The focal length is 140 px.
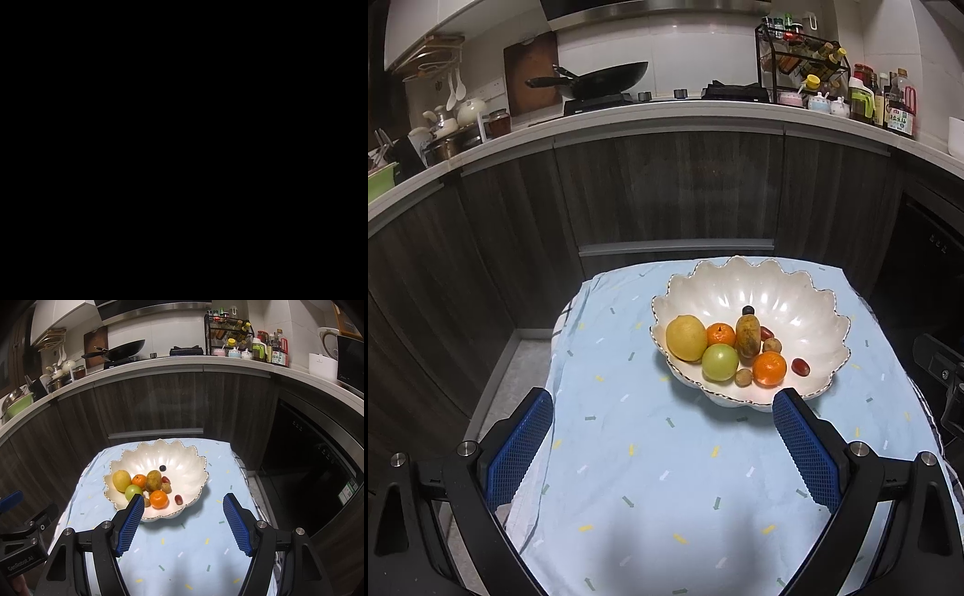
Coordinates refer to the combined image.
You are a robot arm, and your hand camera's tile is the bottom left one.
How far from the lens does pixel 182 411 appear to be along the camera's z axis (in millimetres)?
725

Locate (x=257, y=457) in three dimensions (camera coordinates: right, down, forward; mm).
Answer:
(502, 59, 871)

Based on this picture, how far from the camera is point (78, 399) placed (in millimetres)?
665

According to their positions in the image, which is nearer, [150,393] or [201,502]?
[201,502]

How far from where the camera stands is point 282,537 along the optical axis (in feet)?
0.191

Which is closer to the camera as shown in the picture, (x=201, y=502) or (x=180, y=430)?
(x=201, y=502)

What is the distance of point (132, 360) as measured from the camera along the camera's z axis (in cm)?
75.0

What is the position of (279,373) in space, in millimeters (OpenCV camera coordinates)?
(450, -357, 491)

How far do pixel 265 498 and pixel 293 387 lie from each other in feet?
2.233

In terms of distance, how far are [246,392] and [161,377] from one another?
42.6cm

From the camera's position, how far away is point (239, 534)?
0.073 meters

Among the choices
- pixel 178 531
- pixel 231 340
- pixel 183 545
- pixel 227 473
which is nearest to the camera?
pixel 183 545

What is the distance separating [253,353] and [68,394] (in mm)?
1180

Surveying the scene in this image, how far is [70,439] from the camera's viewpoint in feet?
2.715

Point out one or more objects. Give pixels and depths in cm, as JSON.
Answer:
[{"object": "wok", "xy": [125, 349], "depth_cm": 69.8}, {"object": "bigger orange", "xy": [158, 499], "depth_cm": 32.2}, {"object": "bowl", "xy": [181, 457], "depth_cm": 45.0}, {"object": "brownish oval fruit", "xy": [154, 480], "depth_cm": 35.9}, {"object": "red grape", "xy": [178, 499], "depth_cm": 33.7}, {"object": "lemon", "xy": [121, 480], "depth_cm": 35.0}]

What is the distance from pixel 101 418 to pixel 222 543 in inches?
33.15

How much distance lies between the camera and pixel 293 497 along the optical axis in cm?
51.1

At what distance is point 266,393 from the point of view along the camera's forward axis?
2.060 feet
